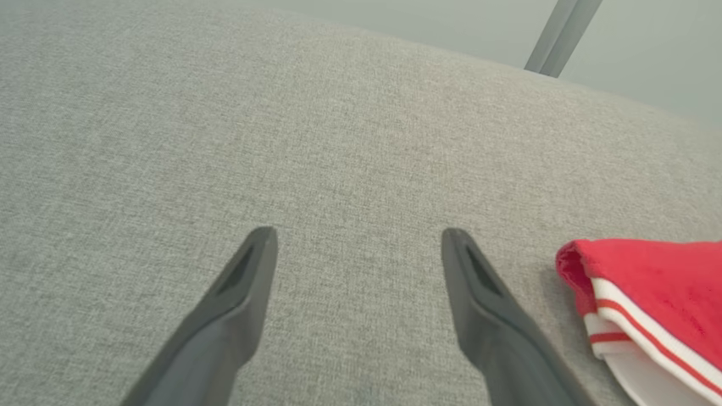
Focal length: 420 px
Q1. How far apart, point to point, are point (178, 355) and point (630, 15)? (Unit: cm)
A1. 82.9 cm

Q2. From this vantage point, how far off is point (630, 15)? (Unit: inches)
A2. 26.6 in

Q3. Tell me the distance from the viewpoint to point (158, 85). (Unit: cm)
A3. 23.3 cm

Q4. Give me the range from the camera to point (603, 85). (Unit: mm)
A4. 763 mm

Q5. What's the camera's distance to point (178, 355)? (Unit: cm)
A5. 6.9 cm

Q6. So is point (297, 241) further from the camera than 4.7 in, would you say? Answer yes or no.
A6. yes

